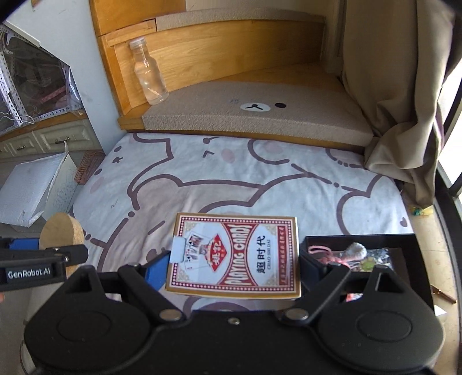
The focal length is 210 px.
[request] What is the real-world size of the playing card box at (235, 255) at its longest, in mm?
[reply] ~74 millimeters.
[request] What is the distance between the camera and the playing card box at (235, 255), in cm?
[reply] ~11.7 centimeters.
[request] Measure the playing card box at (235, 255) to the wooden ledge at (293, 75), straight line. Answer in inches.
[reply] ~27.5 inches.
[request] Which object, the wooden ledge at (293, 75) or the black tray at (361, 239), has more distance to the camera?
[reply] The wooden ledge.
